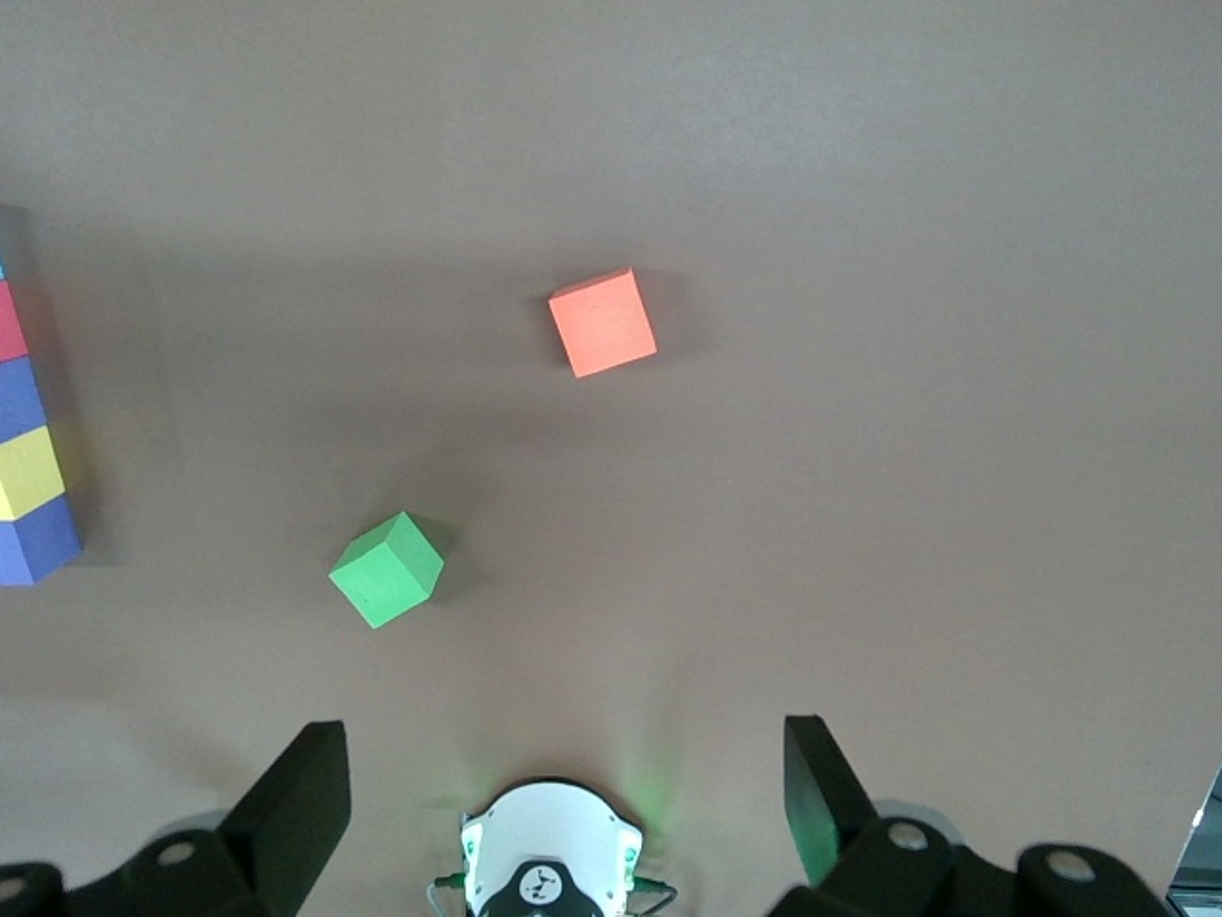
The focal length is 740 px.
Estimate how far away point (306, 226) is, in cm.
56.2
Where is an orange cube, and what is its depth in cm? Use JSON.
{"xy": [600, 316], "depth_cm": 52.8}
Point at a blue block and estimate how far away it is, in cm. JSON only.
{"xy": [41, 543], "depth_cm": 61.7}
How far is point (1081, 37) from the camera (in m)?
0.512
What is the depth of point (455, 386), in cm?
60.7
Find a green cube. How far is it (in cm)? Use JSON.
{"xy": [388, 572], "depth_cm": 60.2}
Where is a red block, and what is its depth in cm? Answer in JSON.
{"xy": [10, 333], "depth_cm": 58.1}
